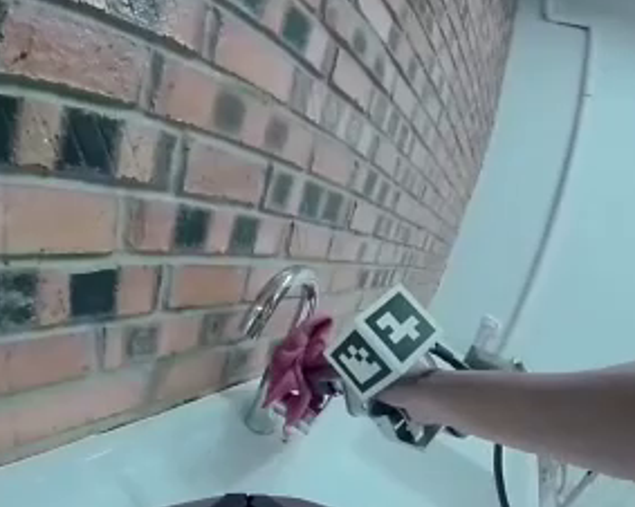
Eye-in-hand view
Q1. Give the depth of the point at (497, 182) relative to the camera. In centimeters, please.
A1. 153.5 centimeters

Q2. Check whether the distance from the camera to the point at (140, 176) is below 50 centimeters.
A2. Yes

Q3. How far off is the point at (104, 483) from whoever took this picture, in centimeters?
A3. 23.4 centimeters

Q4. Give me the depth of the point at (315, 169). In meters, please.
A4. 0.480 meters

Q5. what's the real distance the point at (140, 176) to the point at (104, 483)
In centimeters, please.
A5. 29.8 centimeters

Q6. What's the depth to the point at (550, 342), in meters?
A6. 1.420 meters

